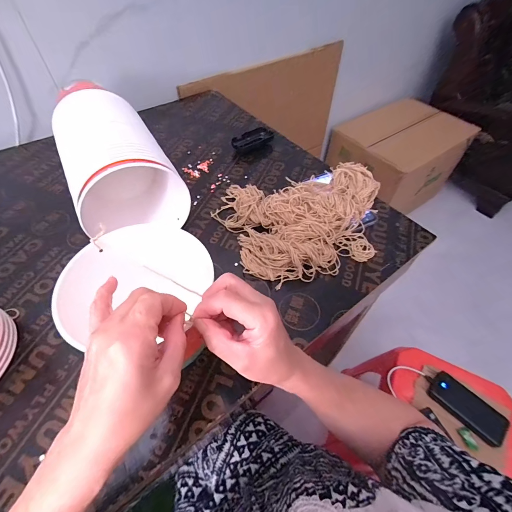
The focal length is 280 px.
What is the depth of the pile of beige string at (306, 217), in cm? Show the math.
Endpoints: (211, 216), (379, 183)
Real size ≈ 32.7 cm
Apparent size = √((379 - 211)² + (216 - 183)²) = 171 px
Distance from the camera = focal length · real size / apparent size = 280 · 32.7 / 171 = 53.5 cm
